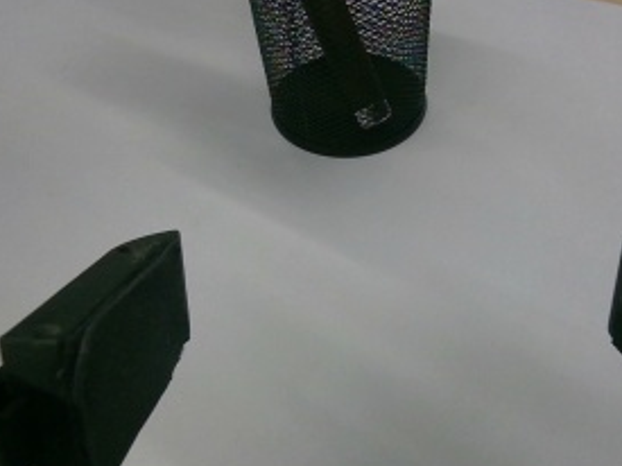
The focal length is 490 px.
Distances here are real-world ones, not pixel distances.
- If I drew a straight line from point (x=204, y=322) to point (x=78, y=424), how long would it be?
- 133mm
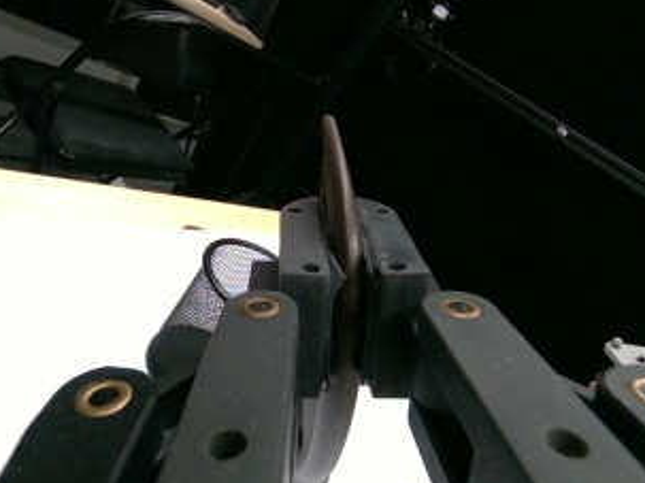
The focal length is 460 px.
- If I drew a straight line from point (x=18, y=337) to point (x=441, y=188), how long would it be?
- 1183mm
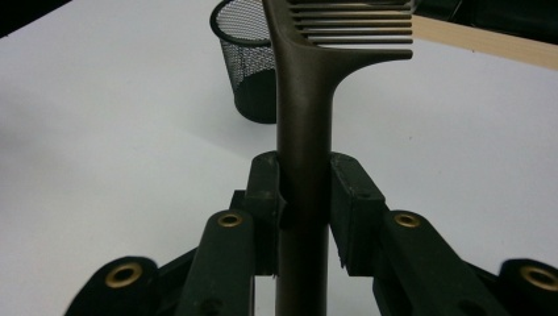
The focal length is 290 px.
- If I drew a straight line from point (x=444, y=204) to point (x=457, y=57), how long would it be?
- 203mm
